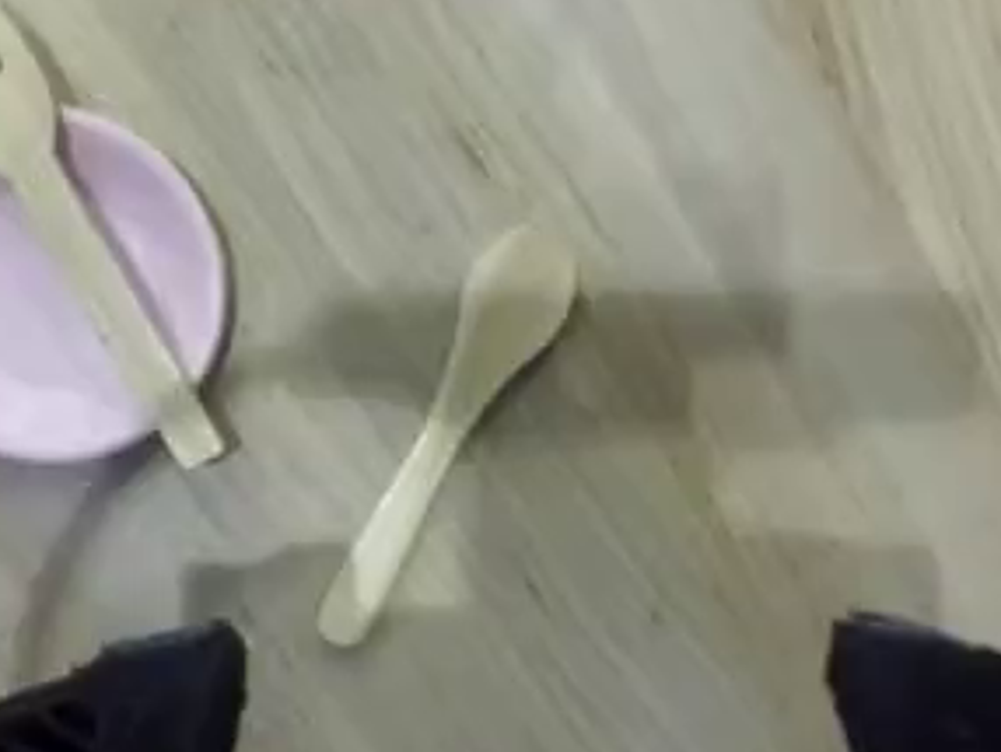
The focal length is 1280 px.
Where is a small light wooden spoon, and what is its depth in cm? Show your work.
Pixel: (523, 285)
Edge pixels: (344, 644), (547, 237)
Size in the image = √((547 - 344)² + (644 - 237)²) = 455 px
True size ≈ 10.9 cm
Distance from the camera = focal length × true size / size in the image = 1280 × 10.9 / 455 = 30.7 cm
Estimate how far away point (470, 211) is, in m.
0.30
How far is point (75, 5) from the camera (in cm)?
29.1
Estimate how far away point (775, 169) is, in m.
0.31
